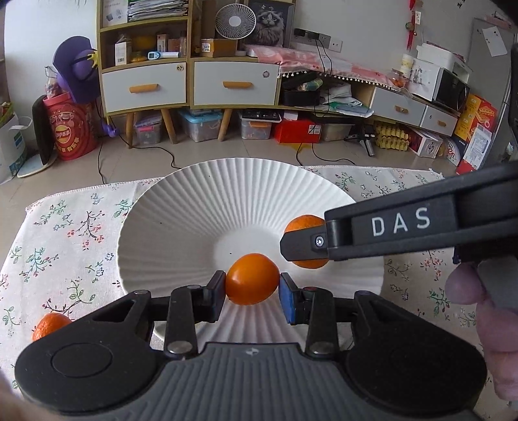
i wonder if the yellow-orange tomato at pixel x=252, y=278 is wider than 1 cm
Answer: Yes
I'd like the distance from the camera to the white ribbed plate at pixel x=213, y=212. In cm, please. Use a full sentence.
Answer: The white ribbed plate at pixel x=213, y=212 appears at a camera distance of 22.7 cm.
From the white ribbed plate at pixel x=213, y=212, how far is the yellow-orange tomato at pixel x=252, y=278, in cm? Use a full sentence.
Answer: In the real scene, the white ribbed plate at pixel x=213, y=212 and the yellow-orange tomato at pixel x=252, y=278 are separated by 10.6 cm, point to point.
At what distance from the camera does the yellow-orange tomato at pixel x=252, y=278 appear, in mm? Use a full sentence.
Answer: The range from the camera to the yellow-orange tomato at pixel x=252, y=278 is 136 mm.
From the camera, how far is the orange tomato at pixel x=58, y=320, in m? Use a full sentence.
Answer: From the lens, the orange tomato at pixel x=58, y=320 is about 0.117 m away.
